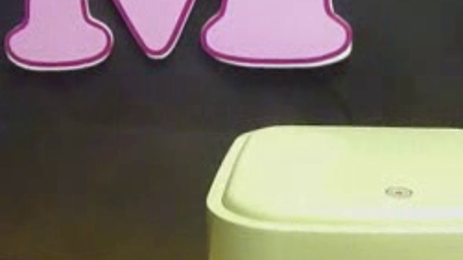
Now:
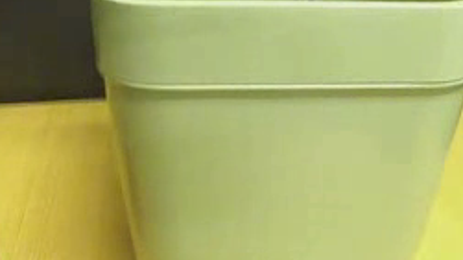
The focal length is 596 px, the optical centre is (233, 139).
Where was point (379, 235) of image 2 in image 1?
out of view
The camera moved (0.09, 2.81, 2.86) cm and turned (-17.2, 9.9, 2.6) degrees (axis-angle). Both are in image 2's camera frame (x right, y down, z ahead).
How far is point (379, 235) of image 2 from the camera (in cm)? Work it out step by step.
Match in image 1: out of view, so can't triangulate
Depth ≈ 34.0 cm
